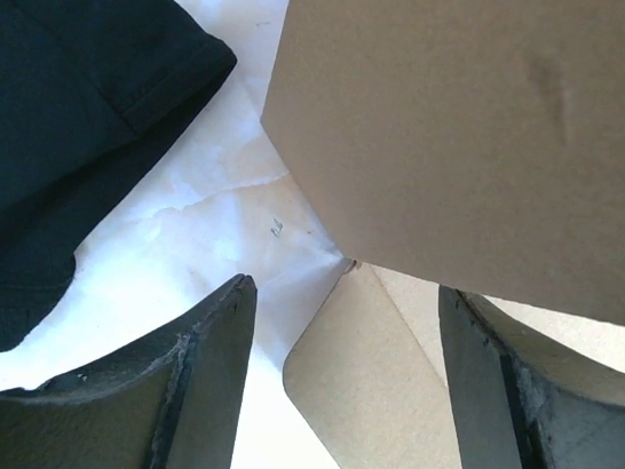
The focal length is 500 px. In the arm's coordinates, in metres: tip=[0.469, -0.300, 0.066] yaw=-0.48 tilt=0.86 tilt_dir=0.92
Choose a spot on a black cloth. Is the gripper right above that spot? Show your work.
Black cloth: pixel (39, 71)
Spot straight below the gripper: (322, 272)
Error right in the image ≈ -0.092 m
Error up in the image ≈ 0.066 m
Image right, in the arm's axes = (cos(yaw), sin(yaw)) = (cos(-0.48), sin(-0.48)) = (0.887, -0.462)
Image up, in the arm's axes = (-sin(yaw), cos(yaw)) = (0.462, 0.887)
Move = error right · image right + error up · image up = -0.092 · (0.887, -0.462) + 0.066 · (0.462, 0.887) = (-0.051, 0.101) m
Goal = tip + move = (0.469, -0.300) + (-0.051, 0.101) = (0.418, -0.199) m
Distance to move = √((-0.051)² + 0.101²) = 0.113 m
Lined up (within 0.02 m)? 0.113 ≥ 0.02, so no
